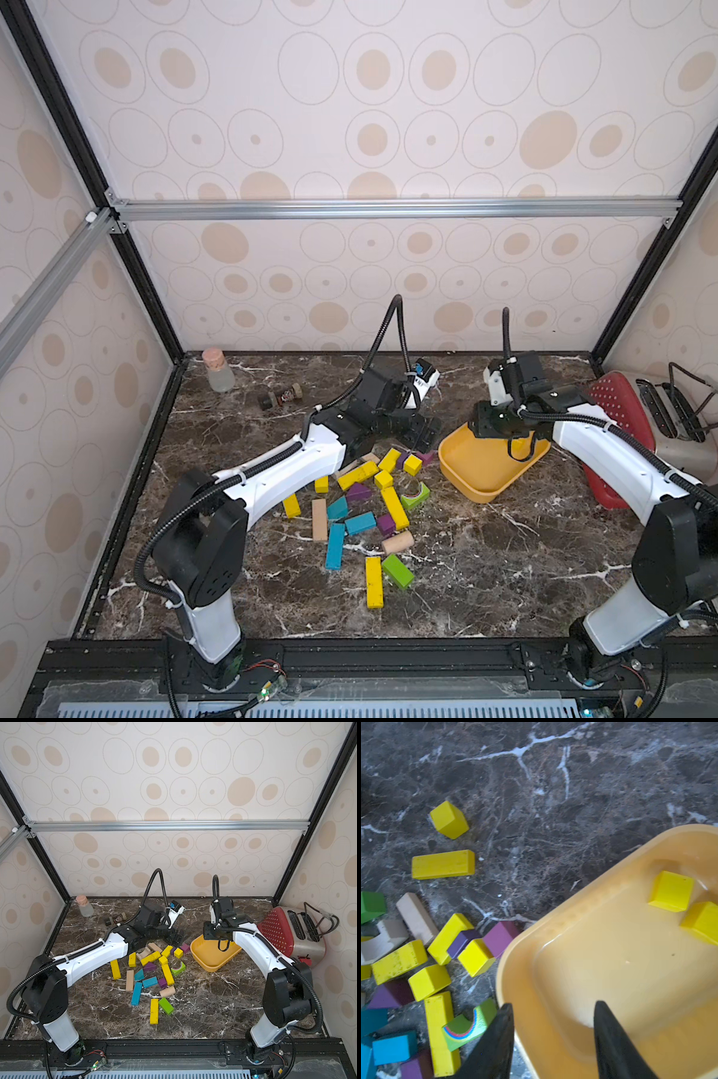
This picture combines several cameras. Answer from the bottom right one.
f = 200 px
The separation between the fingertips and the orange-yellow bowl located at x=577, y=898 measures 10.1 cm.
